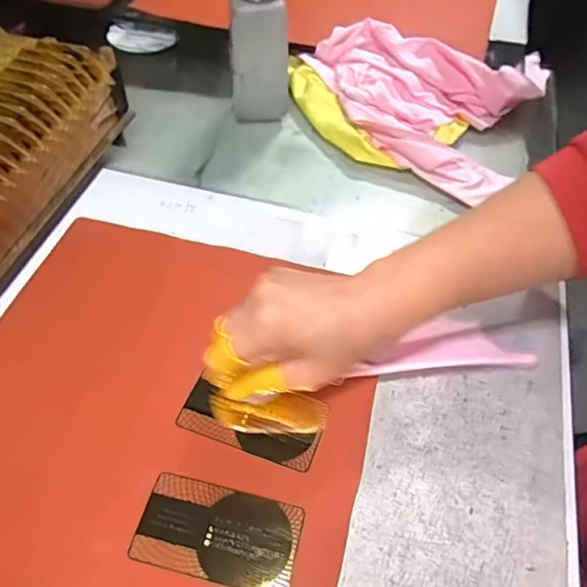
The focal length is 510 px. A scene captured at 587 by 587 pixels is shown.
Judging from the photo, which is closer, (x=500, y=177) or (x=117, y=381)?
(x=117, y=381)

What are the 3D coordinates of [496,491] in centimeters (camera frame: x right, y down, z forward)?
(11.9, 11.7, 29.5)

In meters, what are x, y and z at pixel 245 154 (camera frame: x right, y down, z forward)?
(-0.046, -0.132, 0.509)

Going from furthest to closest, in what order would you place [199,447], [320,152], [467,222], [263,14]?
[320,152] → [263,14] → [467,222] → [199,447]

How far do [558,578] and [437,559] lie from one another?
65mm

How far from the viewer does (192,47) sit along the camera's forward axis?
62.1 centimetres

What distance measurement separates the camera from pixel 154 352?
1.308 ft

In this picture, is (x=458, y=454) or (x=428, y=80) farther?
(x=428, y=80)

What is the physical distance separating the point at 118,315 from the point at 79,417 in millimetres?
83

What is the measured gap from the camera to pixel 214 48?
0.609 metres

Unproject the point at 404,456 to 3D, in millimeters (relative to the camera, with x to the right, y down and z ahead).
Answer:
(68, 100, 309)

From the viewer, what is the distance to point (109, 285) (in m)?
0.403

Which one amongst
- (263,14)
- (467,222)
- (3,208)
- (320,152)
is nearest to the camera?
(467,222)

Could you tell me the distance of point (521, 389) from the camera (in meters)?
0.343

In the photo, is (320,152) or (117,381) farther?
(320,152)

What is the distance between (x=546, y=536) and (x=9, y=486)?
0.336 metres

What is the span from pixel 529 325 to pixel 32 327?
0.368m

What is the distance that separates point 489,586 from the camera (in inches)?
10.36

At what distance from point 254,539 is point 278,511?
0.020m

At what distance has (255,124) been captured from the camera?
0.535 meters

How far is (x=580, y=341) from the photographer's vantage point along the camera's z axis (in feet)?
4.291

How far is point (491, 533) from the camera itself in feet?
0.920

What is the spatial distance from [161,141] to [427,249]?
30.5cm
